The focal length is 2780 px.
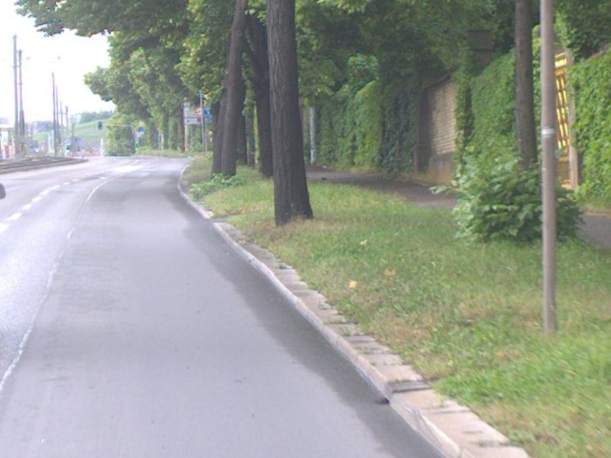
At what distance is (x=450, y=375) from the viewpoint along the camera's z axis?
1575 centimetres

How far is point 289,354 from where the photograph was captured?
18.6m

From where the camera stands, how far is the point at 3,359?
18450 mm

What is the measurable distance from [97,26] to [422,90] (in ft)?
28.0

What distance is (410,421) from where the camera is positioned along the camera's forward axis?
1472 centimetres

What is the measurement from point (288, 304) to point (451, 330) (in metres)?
5.88

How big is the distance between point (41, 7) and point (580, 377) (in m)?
56.3

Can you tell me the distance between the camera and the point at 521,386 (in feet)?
48.1

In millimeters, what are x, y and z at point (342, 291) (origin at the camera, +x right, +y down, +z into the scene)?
(313, 533, 23806)

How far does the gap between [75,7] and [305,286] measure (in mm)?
42542

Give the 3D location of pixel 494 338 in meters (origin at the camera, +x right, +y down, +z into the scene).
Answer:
(1.15, 0.67, 17.16)

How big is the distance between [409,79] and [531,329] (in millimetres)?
52242

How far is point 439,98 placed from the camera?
67.2 m

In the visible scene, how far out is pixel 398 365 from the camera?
54.8 ft

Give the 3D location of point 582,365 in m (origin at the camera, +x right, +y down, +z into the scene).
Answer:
(1.40, 0.69, 14.27)

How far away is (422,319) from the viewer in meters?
19.3

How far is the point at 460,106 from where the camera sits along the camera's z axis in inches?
2560
